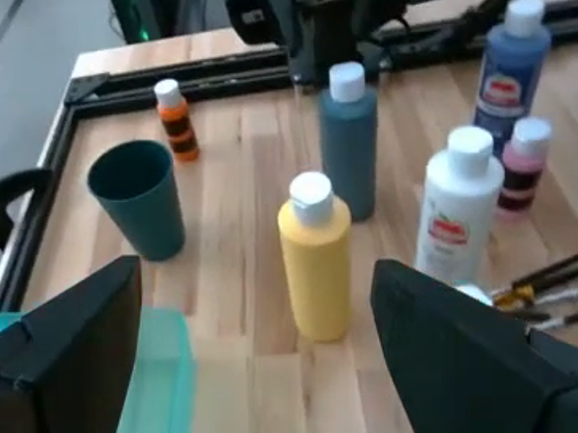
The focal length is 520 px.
Suppose the dark round cup is rotated so it points at the small red bottle seen at (524, 156). Does it then point left or right in the camera's view? right
From the camera's view, to catch the dark round cup before it topples sideways into the small red bottle seen at (524, 156), put the support on its right or left side? right
If someone denied that the tall yellow bottle seen at (316, 212) is farther from the camera than the dark round cup, would they be right or wrong? right
